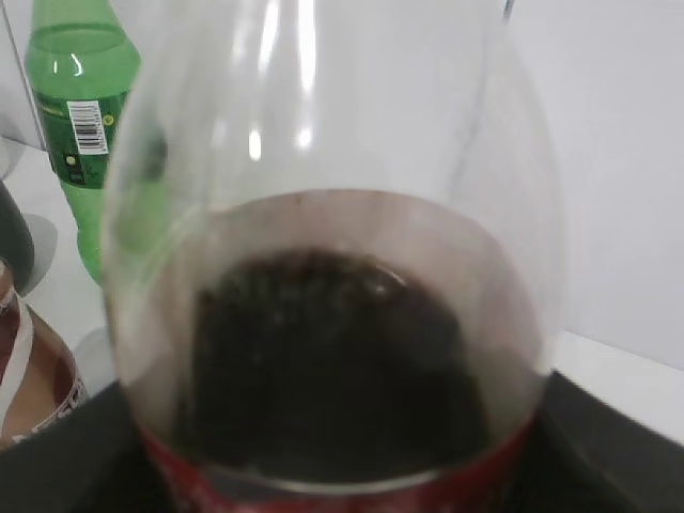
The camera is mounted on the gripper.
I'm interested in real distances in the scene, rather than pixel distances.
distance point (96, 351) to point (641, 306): 0.330 m
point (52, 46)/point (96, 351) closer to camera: point (52, 46)
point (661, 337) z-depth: 0.320 m
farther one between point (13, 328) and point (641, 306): point (641, 306)
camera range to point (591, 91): 0.277 m
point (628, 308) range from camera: 0.323 m
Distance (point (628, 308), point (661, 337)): 0.025 m
